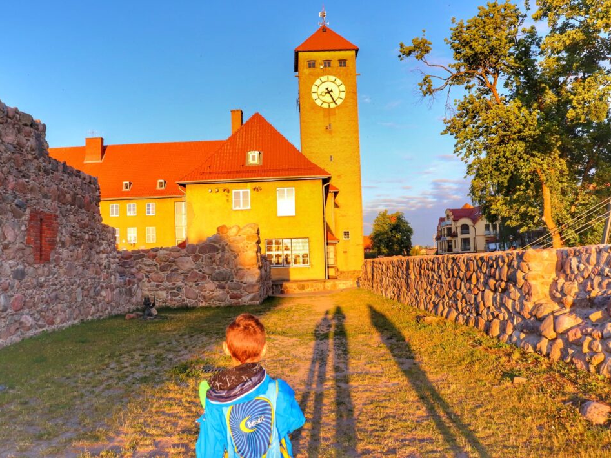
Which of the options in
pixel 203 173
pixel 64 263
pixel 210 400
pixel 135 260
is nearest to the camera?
pixel 210 400

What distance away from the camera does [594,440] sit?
3536 millimetres

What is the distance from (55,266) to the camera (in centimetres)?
997

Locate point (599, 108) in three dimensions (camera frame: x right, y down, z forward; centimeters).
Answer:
(1045, -431, 1536)

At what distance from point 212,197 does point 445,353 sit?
20.5m

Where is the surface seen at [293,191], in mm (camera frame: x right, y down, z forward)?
(-730, -2232, 25194)

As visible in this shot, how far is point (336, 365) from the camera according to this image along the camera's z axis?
21.7 feet

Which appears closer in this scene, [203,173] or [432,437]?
[432,437]

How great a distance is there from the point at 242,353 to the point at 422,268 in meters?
11.1

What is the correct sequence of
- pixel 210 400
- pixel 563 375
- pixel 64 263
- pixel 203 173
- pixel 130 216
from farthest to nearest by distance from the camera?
1. pixel 130 216
2. pixel 203 173
3. pixel 64 263
4. pixel 563 375
5. pixel 210 400

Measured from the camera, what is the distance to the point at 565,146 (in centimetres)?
2022

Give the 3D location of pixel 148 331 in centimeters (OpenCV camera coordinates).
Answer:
(-369, 240, 995)

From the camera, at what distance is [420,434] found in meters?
3.96

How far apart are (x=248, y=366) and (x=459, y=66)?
1972cm

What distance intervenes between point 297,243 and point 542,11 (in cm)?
1598

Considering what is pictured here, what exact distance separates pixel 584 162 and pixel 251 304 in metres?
18.3

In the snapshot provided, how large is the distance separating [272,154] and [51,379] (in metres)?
21.8

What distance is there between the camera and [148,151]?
147 feet

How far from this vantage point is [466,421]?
4196 millimetres

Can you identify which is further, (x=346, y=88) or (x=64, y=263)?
(x=346, y=88)

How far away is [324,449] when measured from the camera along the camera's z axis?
12.2 feet

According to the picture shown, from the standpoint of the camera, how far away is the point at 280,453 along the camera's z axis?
235cm

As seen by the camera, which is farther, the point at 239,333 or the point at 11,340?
the point at 11,340
